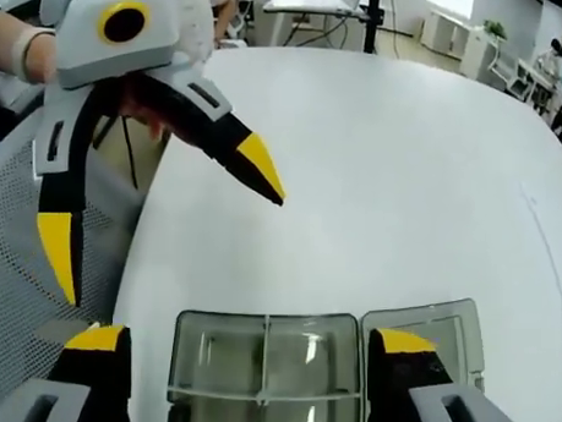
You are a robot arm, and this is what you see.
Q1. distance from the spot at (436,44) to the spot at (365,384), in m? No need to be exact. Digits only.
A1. 4.59

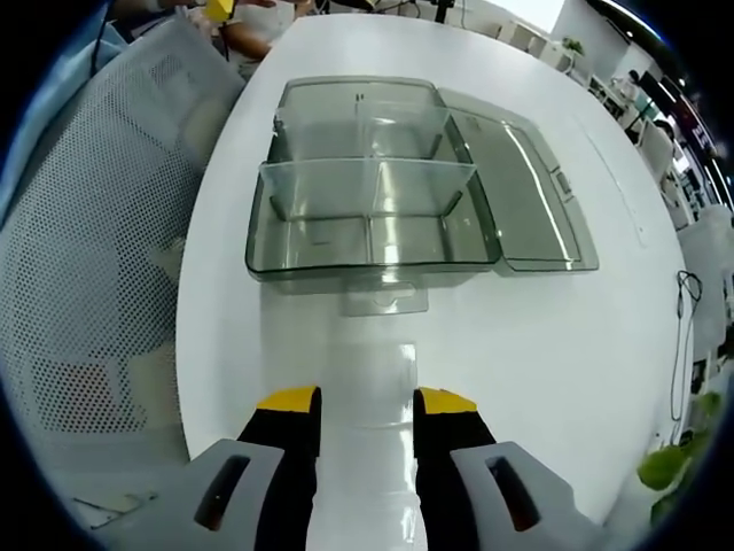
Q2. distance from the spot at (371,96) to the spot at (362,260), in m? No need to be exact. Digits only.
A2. 0.14

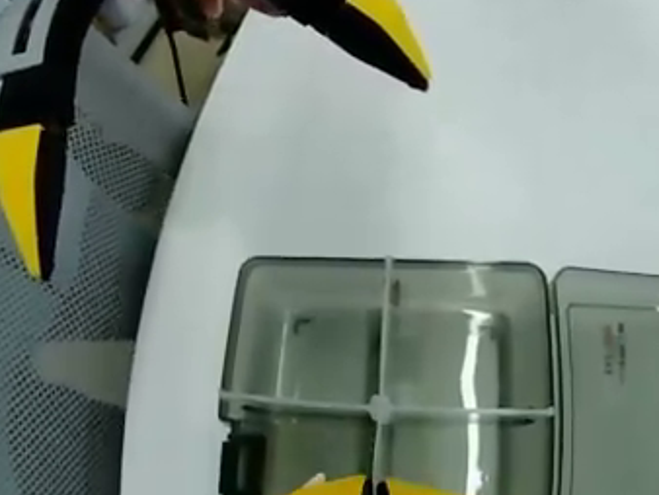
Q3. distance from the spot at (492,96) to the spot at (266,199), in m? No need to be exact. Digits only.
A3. 0.15

